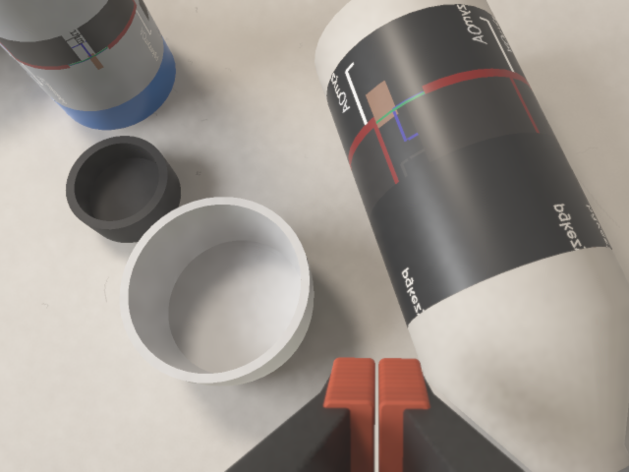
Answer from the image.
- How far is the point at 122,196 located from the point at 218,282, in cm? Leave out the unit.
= 5.4
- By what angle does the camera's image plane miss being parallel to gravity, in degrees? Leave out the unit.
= 69
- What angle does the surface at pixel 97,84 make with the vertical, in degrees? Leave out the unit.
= 0
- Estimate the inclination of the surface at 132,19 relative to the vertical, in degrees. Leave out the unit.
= 0
